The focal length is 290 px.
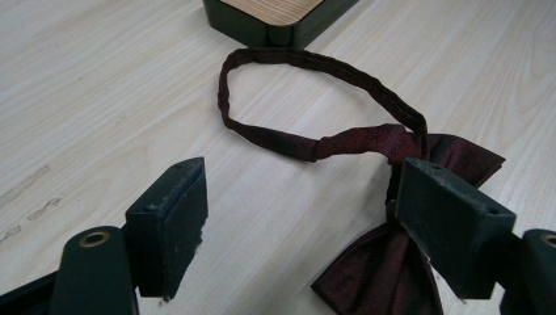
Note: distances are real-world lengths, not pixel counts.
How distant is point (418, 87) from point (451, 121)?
0.035m

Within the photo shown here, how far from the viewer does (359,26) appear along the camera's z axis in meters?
0.248

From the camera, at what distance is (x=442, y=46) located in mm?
235

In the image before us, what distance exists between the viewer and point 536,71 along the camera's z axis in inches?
8.63

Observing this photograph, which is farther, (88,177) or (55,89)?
(55,89)

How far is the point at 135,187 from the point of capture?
6.70 inches

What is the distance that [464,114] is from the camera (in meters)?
0.198

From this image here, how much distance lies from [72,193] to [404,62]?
24.9cm

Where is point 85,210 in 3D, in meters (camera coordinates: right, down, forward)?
(-0.111, 0.031, 0.163)

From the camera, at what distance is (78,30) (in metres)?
0.249

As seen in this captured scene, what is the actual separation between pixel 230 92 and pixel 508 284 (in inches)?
7.32

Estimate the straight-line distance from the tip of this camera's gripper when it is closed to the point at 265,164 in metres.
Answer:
0.066

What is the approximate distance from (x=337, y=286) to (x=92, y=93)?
0.696ft

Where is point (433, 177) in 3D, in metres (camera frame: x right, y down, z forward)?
(0.043, 0.006, 0.079)

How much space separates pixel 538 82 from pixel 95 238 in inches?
11.48

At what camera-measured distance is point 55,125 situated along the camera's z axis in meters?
0.195

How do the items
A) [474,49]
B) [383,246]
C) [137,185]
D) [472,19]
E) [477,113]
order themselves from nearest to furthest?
1. [383,246]
2. [137,185]
3. [477,113]
4. [474,49]
5. [472,19]

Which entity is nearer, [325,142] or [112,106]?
[325,142]

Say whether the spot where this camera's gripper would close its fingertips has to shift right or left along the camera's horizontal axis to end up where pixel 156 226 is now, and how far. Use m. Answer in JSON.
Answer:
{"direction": "left", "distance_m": 0.038}

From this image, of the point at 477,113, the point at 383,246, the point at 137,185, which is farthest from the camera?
the point at 477,113

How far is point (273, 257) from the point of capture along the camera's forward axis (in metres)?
0.149

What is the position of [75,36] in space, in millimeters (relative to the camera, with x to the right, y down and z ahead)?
(-176, -105, 244)

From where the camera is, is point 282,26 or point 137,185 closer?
point 137,185

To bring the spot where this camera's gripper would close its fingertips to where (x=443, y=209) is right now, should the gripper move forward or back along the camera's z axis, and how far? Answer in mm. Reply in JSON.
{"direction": "back", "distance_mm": 39}

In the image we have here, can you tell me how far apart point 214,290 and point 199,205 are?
0.069m

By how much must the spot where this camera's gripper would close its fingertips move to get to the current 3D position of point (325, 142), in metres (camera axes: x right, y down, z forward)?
(0.017, -0.016, 0.047)

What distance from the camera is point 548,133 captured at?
19.0 cm
